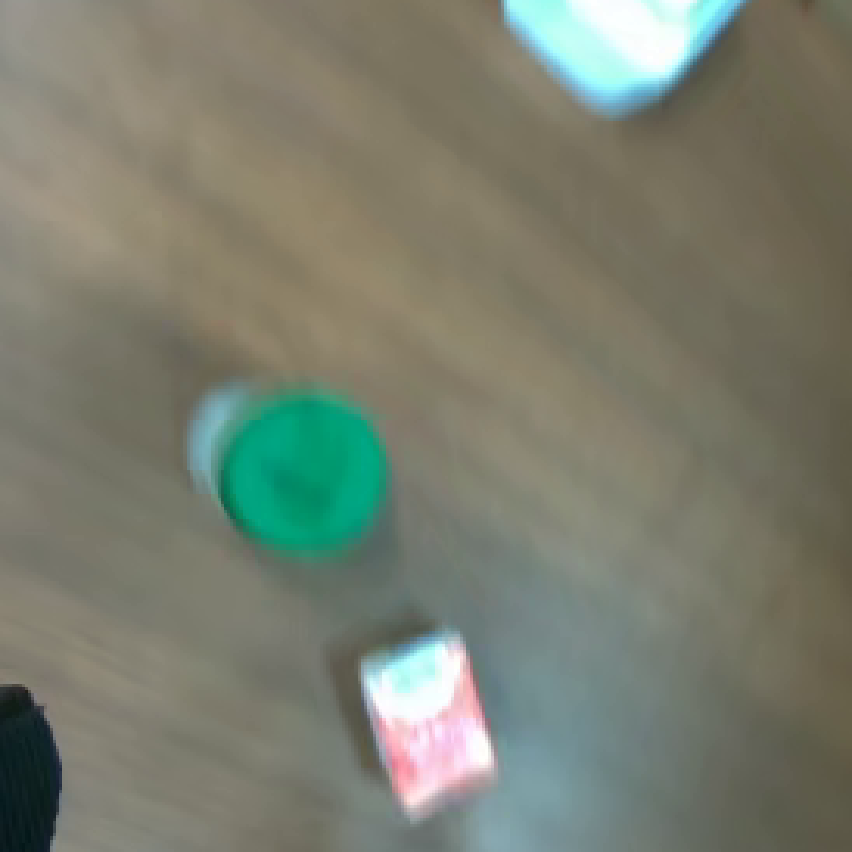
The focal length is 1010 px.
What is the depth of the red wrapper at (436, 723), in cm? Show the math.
Actual size: about 5.4 cm
Edges: (376, 741), (481, 710)
Apparent size = sqrt((481 - 376)^2 + (741 - 710)^2) = 109 px
Depth = focal length * actual size / apparent size = 1010 * 5.4 / 109 = 50.0 cm
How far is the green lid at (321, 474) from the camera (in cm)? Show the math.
Actual size: about 6.7 cm
Edges: (219, 474), (387, 474)
Apparent size = 387 - 219 = 168 px
Depth = focal length * actual size / apparent size = 1010 * 6.7 / 168 = 40.3 cm
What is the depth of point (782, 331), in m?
0.640
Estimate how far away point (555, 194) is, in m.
0.554
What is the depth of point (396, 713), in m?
0.491
